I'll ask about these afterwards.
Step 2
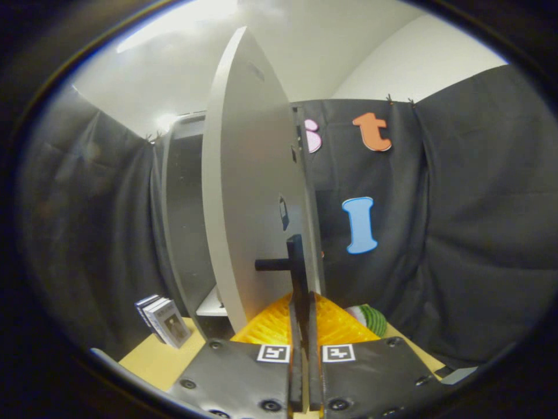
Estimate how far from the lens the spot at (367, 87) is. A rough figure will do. 142 centimeters.
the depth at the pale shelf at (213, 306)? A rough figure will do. 46 centimeters.
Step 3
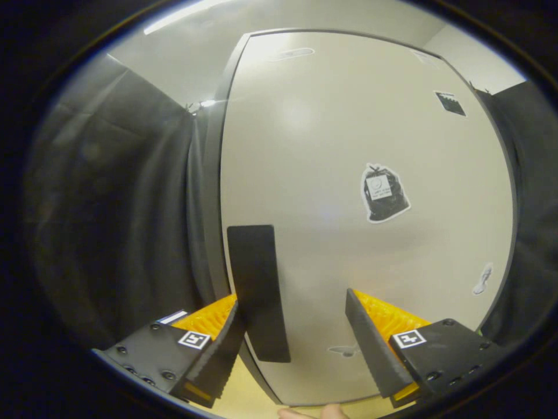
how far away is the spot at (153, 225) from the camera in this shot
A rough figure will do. 75 centimeters.
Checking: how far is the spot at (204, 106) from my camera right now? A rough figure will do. 103 centimeters.
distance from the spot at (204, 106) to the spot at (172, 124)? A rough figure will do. 30 centimeters.
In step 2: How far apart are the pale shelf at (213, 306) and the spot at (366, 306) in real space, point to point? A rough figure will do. 62 centimeters.
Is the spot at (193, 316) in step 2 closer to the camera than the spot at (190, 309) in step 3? Yes.
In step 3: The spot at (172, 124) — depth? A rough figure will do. 86 centimeters.
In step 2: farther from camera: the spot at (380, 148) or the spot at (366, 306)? The spot at (380, 148).
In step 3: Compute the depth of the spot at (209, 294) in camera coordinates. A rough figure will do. 84 centimeters.
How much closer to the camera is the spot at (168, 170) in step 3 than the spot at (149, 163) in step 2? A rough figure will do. 27 centimeters.
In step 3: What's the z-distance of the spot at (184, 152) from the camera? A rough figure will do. 96 centimeters.
